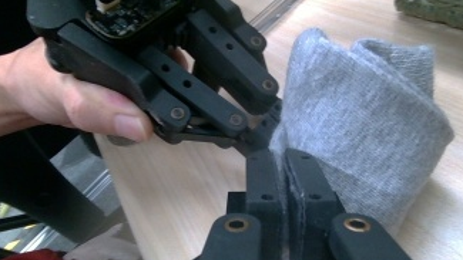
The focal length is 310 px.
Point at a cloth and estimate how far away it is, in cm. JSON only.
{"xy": [365, 120], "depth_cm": 8.4}
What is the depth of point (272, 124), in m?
0.13
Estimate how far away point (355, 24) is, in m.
0.19
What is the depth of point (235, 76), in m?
0.14
